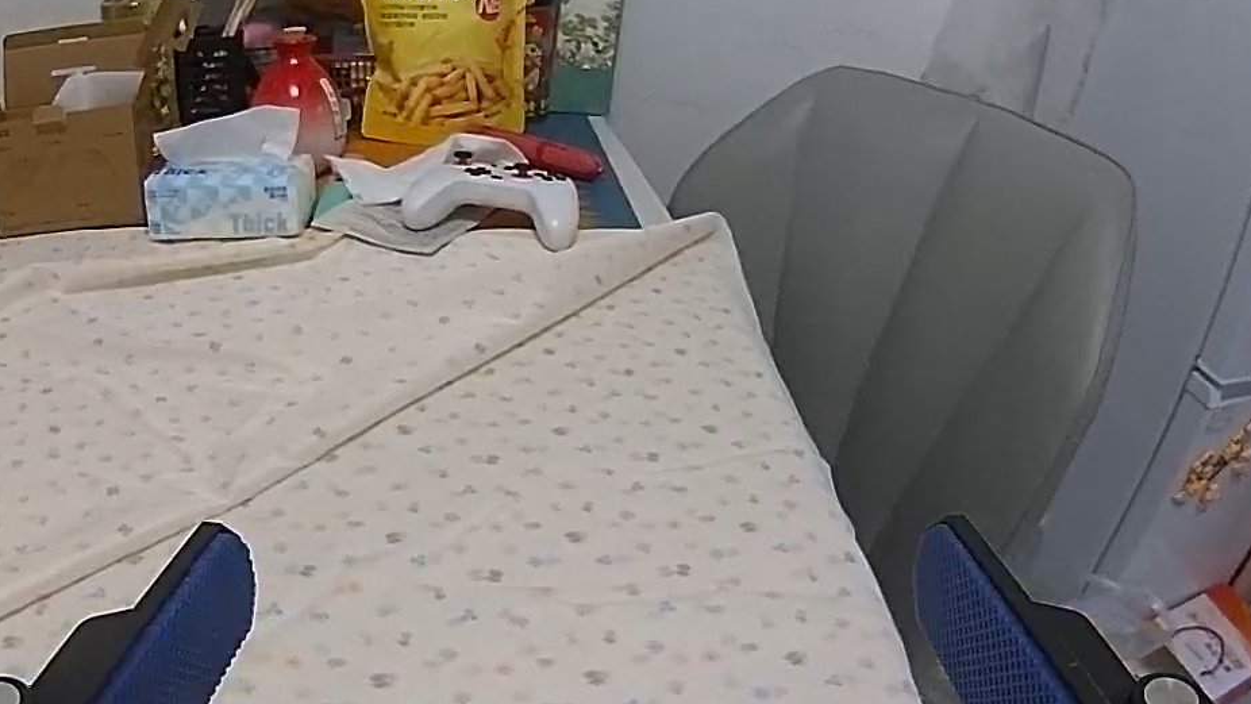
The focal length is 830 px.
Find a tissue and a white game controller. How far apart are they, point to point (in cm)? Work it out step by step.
Tissue: at (230, 183), depth ≈ 64.4 cm
White game controller: at (485, 176), depth ≈ 72.7 cm
Offset across the image ≈ 20.7 cm
Depth offset = 72.7 - 64.4 = 8.3 cm
Total distance = √(offset across the image² + depth offset²) = √(20.7² + 8.3²) = 22.3 cm
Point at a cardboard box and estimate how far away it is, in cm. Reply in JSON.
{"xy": [57, 170], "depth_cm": 64.0}
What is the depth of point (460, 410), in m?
0.493
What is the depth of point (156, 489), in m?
0.395
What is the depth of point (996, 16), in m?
1.141
